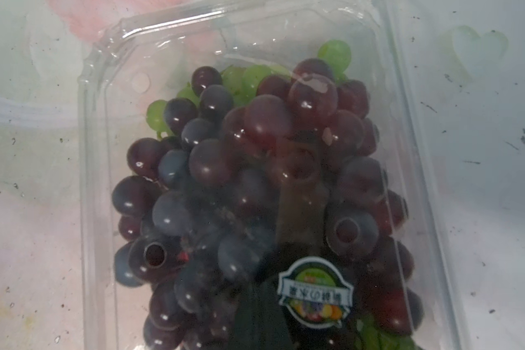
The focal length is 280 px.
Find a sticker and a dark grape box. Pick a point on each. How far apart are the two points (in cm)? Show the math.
Sticker: pixel (315, 290), depth ≈ 9.5 cm
Dark grape box: pixel (262, 252), depth ≈ 10.5 cm
Gap across the image ≈ 1.9 cm
Depth gap = 10.5 − 9.5 = 1.0 cm
Distance = √(gap across the image² + depth gap²) = √(1.9² + 1.0²) = 2.1 cm
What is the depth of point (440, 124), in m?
0.18
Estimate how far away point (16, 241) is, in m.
0.21
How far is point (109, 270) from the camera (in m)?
0.20
